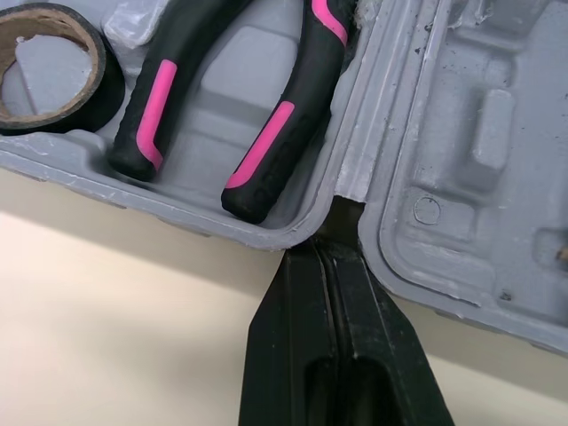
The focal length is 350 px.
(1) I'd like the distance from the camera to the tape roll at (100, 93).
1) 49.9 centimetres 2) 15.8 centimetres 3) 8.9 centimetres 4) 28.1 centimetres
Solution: 3)
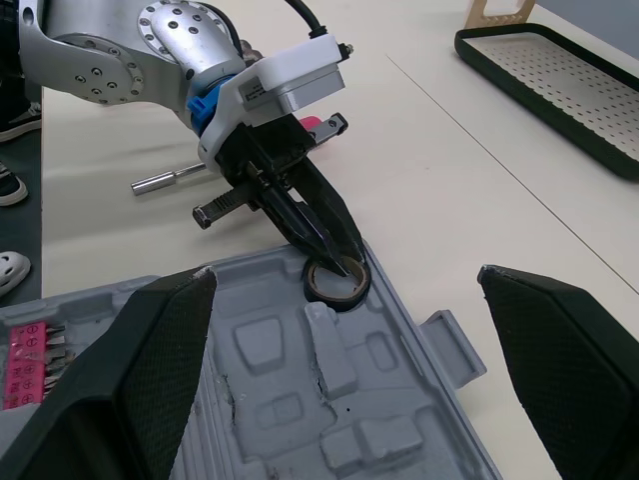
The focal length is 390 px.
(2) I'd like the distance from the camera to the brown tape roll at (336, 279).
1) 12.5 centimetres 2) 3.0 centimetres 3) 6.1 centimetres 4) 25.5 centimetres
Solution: 4)
